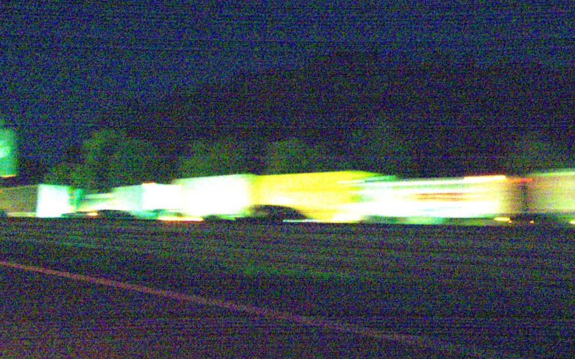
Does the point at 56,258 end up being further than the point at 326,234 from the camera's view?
Yes

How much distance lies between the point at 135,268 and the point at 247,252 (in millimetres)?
4240

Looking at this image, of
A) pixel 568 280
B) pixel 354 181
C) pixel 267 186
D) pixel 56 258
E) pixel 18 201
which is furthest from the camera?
pixel 18 201

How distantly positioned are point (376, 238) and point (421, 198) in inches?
528

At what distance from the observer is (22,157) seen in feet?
79.9

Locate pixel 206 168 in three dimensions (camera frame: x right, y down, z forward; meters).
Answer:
(-8.18, -1.04, 55.68)

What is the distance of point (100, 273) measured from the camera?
11982 millimetres

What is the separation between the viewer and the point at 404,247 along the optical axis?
24.2 ft

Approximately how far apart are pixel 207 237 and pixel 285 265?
2.41m

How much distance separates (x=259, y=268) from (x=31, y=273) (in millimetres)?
5319

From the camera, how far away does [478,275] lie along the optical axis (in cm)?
657

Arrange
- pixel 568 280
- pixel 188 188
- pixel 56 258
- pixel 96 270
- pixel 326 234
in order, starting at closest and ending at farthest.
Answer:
pixel 568 280 < pixel 326 234 < pixel 96 270 < pixel 56 258 < pixel 188 188

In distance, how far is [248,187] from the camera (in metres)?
34.8

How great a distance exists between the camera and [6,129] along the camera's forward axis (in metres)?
24.1

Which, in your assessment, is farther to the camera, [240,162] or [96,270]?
[240,162]

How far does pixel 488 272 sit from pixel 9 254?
16.6m

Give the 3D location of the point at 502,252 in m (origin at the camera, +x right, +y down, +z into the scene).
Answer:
(2.69, 0.89, 6.32)

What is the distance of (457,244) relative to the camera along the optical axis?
22.1 ft

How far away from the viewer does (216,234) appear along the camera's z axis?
417 inches

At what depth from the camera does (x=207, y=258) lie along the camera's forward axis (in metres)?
10.6

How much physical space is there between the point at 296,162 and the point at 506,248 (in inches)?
1575

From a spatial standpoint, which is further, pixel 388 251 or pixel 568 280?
pixel 388 251

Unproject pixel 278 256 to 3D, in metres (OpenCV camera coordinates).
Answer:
(-0.13, 1.33, 9.32)
